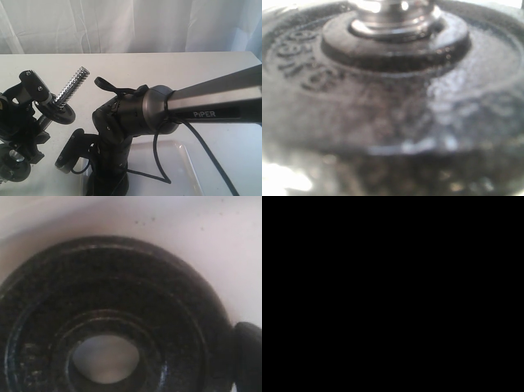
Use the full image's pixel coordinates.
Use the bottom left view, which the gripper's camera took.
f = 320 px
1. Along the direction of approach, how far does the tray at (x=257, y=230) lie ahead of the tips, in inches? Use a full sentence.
The remaining forward travel before the fingers are even with the tray at (x=257, y=230) is 0.6 in.
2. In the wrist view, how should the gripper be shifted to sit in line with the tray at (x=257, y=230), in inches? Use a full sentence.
In its own frame, the gripper should go toward the tray at (x=257, y=230) by 2.3 in to the right and 2.0 in up.
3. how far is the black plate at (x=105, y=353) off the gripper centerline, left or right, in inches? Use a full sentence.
Seen from the wrist camera, the black plate at (x=105, y=353) is offset from the fingertips by 0.1 in to the right.
